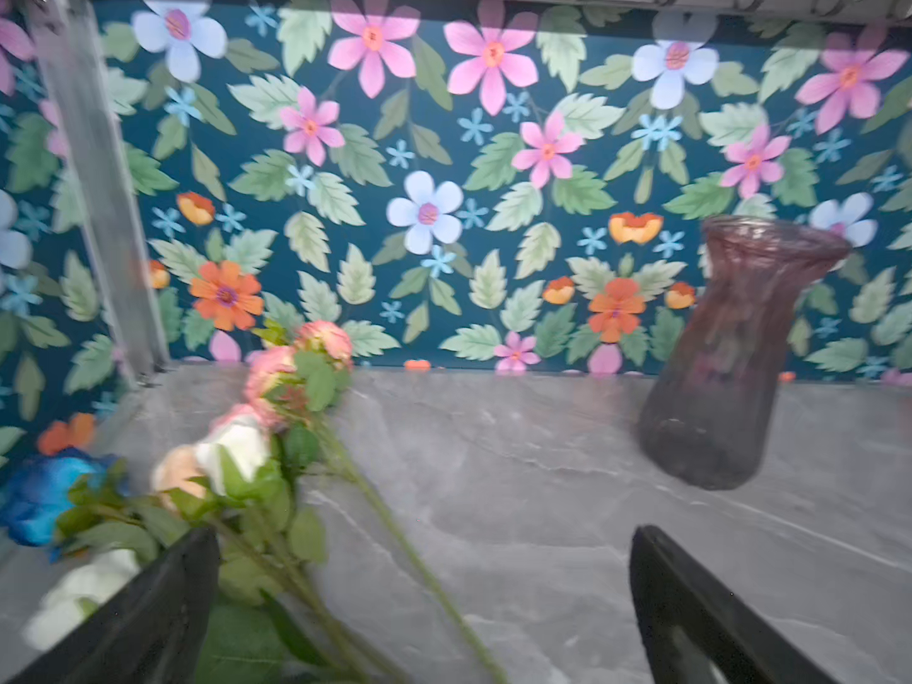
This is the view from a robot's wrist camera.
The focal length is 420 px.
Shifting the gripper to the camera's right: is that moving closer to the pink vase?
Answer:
yes
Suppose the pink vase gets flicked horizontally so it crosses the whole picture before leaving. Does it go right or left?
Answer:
left
